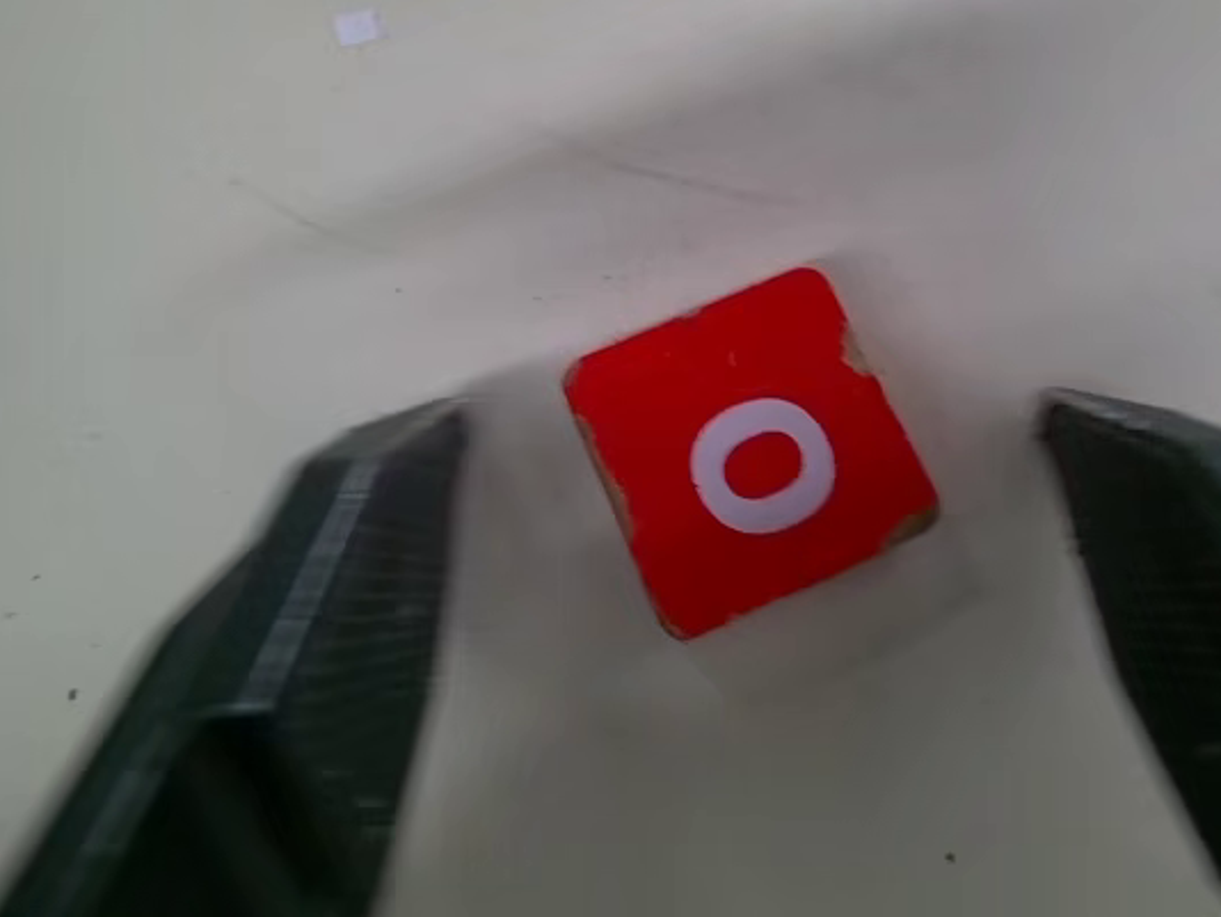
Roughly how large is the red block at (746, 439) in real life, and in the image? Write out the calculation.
Physical size ≈ 3.2 cm
Endpoints: (691, 314), (811, 584)
Size in the image = √((811 - 691)² + (584 - 314)²) = 295 px
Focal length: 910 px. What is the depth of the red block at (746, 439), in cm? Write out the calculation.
Depth = focal length × physical size / size in the image = 910 × 3.2 / 295 = 9.9 cm
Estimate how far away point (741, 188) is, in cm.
11.2
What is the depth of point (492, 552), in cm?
10.0
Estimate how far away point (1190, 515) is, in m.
0.07
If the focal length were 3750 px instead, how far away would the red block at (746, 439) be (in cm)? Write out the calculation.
Depth = focal length × physical size / size in the image = 3750 × 3.2 / 295 = 40.7 cm
